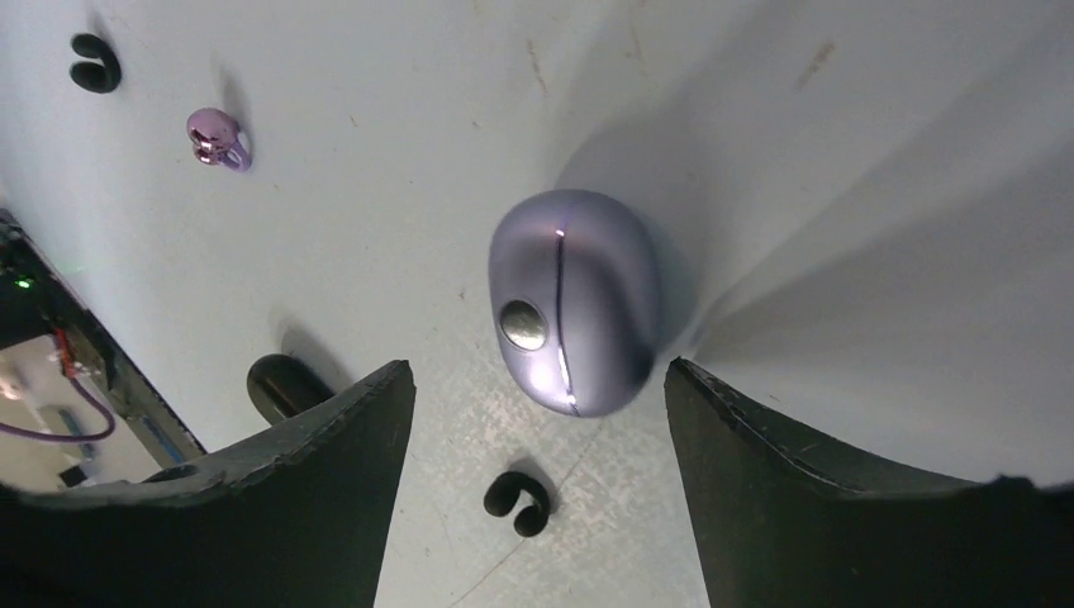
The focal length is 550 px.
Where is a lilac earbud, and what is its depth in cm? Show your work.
Pixel: (214, 129)
Edge pixels: (206, 108), (225, 166)
Size in the image = sqrt((225 - 206)^2 + (166 - 108)^2) = 61 px
Physical size ≈ 2.5 cm
Depth = focal length * physical size / size in the image = 550 * 2.5 / 61 = 22.5 cm
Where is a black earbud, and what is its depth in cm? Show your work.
Pixel: (512, 481)
Edge pixels: (492, 483), (546, 521)
Size in the image = sqrt((546 - 492)^2 + (521 - 483)^2) = 66 px
Physical size ≈ 2.5 cm
Depth = focal length * physical size / size in the image = 550 * 2.5 / 66 = 20.8 cm
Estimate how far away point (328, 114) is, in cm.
19.5
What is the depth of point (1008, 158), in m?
0.098
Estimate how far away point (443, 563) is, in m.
0.284
